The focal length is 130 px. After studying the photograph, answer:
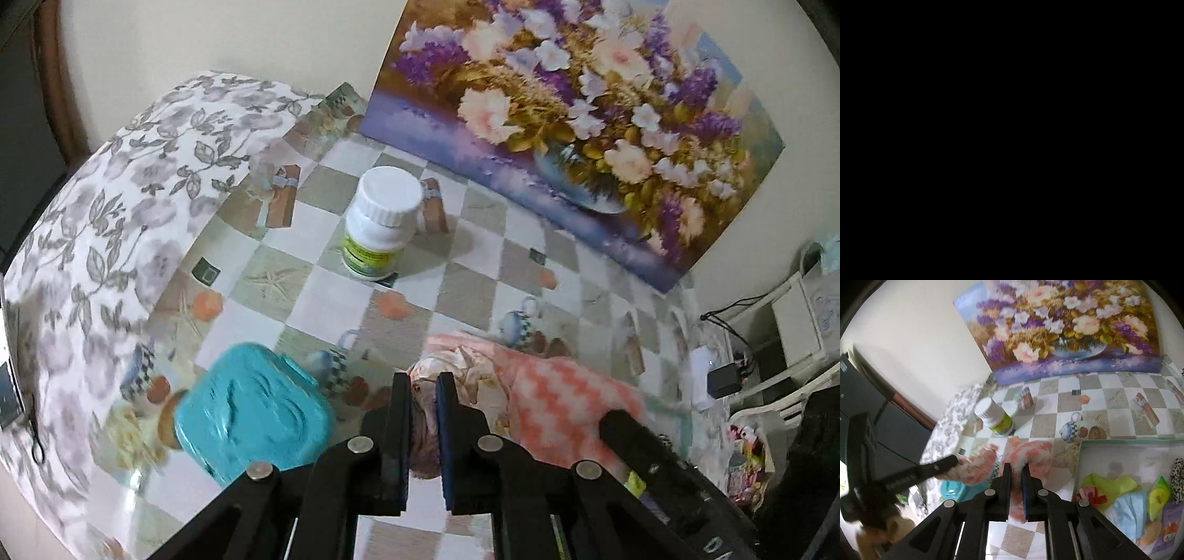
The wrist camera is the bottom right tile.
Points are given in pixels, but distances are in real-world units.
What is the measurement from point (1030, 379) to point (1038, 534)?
44.0cm

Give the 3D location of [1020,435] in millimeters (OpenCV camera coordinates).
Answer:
(15, 9, 333)

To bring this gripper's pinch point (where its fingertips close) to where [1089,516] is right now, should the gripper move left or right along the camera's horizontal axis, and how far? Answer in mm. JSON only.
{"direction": "right", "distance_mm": 38}

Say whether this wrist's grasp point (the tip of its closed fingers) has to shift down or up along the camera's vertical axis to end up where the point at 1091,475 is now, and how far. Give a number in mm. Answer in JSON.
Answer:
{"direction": "down", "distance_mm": 40}

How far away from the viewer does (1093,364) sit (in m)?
0.297

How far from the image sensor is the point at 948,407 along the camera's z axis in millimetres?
668

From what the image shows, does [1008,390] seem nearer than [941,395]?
Yes

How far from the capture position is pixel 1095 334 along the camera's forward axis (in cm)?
23.0

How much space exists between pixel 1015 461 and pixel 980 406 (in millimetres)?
214

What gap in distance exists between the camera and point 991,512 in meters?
0.064

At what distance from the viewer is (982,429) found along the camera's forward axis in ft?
1.370

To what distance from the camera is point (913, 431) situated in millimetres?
1163

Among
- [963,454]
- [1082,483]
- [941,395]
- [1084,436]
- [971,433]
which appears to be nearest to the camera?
[1082,483]

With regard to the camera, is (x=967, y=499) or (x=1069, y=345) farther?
(x=1069, y=345)

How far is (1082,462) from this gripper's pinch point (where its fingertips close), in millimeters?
156

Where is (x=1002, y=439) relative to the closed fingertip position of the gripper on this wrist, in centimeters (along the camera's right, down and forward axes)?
(-3.1, -1.6, 22.4)

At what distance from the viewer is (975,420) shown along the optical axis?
0.452 meters

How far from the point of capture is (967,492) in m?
0.221

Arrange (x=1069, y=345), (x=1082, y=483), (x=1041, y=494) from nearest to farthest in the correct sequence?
(x=1041, y=494) < (x=1082, y=483) < (x=1069, y=345)

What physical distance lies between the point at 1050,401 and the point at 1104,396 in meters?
0.148

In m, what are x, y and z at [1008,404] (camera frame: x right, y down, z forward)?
(-0.019, -0.085, 0.418)

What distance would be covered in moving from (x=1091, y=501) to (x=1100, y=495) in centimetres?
2.0

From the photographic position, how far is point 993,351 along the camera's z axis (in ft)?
1.275

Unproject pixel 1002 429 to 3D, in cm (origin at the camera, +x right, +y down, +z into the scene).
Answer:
(-2.8, -0.6, 32.5)

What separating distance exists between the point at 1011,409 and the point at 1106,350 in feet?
1.131

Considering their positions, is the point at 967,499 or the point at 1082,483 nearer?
the point at 1082,483

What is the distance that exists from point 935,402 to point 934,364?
1.531 ft
